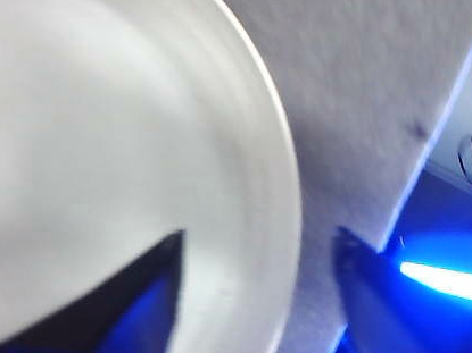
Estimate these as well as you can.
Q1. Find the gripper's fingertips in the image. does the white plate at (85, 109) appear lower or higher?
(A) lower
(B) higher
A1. B

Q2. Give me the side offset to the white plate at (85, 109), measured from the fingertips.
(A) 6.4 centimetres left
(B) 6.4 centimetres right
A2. A

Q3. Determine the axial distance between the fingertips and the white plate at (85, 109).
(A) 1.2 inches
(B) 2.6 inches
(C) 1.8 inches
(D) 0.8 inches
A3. B

